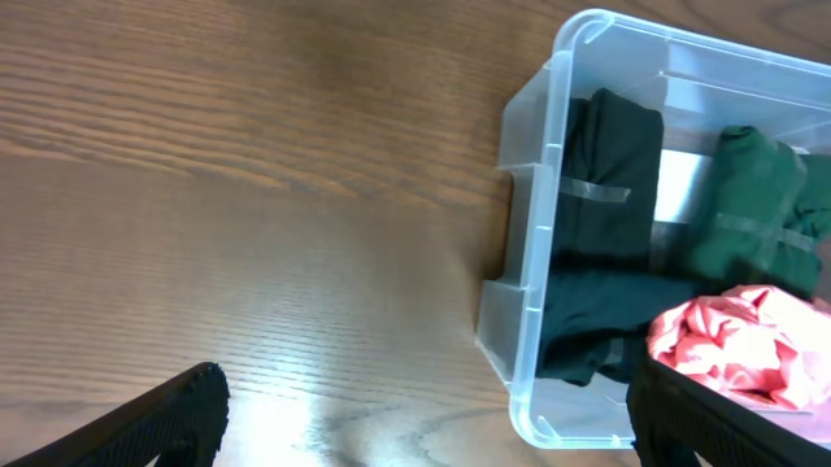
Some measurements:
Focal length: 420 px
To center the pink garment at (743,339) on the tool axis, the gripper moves 257 mm right and 148 mm down.
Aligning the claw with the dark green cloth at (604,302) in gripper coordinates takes 144 mm right and 119 mm down.
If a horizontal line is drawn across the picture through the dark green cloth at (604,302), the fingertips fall below it.
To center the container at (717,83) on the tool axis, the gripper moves 222 mm right and 36 mm up.
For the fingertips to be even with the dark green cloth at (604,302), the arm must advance 199 mm.
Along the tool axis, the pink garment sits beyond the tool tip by 190 mm.
